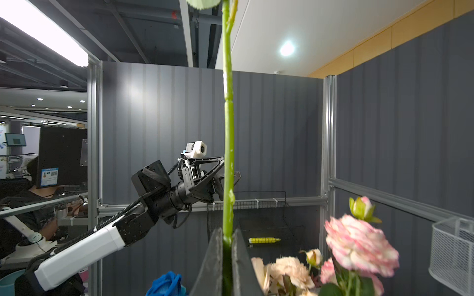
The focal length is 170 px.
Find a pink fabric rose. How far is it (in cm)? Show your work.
Position in the image: (363, 251)
Opposite edges: (353, 269), (369, 224)
Span in the image = sqrt((369 - 353)^2 + (269 - 224)^2) = 48 px
True span: about 5.6 cm
Depth = focal length * true span / span in the image = 170 * 5.6 / 48 = 19.8 cm
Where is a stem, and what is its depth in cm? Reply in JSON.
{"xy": [229, 186], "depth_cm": 9.3}
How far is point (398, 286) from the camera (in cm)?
54.7
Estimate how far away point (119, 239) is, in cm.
36.1
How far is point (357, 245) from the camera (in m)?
0.203
